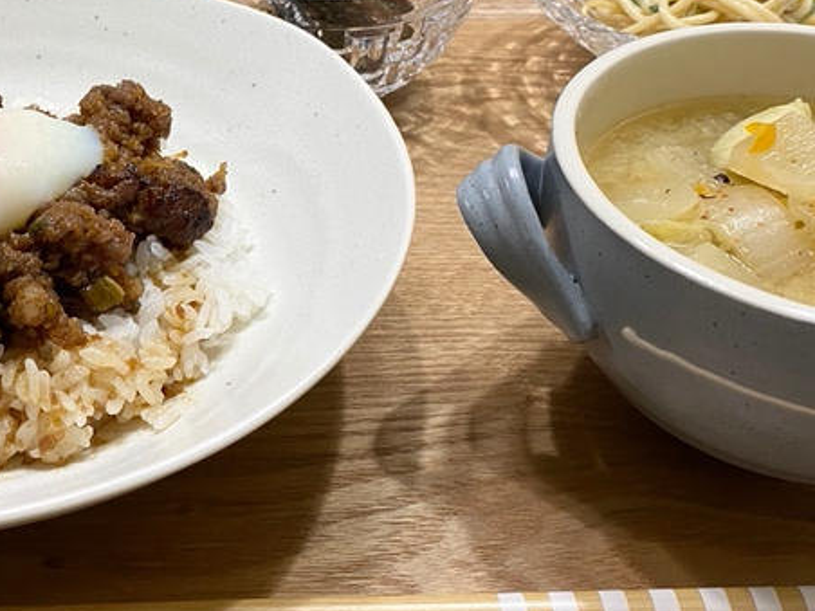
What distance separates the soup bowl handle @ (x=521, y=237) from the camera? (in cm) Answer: 41.0 centimetres
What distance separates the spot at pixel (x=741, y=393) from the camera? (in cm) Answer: 39.6 centimetres
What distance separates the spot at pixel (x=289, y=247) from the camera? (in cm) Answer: 47.3 centimetres
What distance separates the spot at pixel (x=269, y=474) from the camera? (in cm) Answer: 43.3 centimetres
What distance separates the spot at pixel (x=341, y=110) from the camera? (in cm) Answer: 48.0 centimetres
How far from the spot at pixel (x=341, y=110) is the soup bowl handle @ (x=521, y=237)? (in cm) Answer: 8.7 centimetres
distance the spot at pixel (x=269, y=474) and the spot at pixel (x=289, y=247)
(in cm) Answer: 7.0 centimetres
